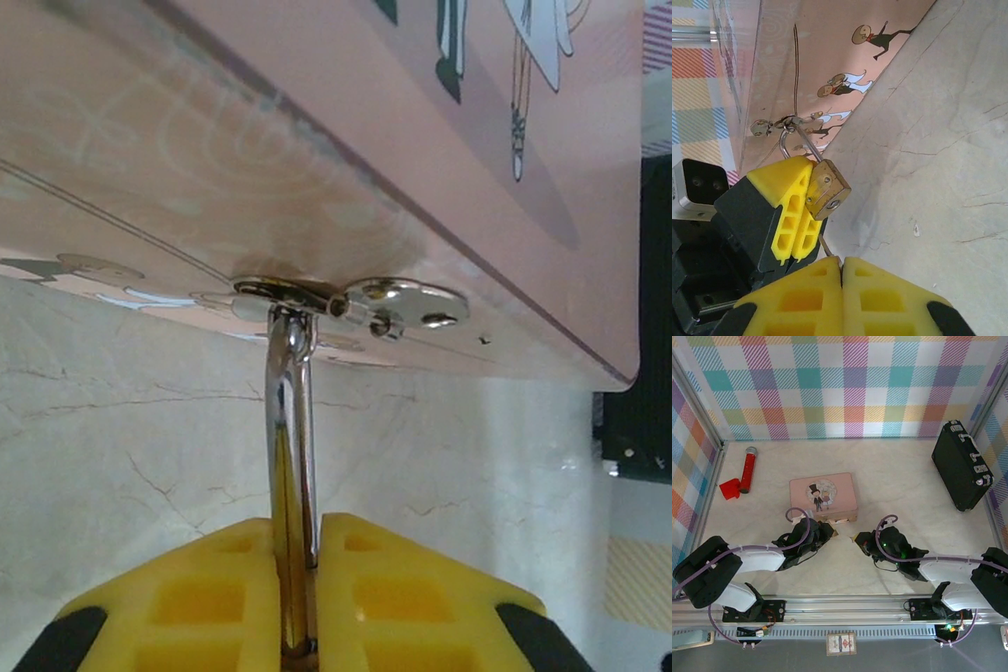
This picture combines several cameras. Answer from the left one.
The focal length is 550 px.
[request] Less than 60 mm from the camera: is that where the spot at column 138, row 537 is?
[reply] no
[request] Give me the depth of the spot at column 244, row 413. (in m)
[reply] 0.154 m
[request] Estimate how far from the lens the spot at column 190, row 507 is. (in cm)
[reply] 13.8 cm
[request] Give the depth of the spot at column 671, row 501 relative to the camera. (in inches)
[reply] 24.9 in
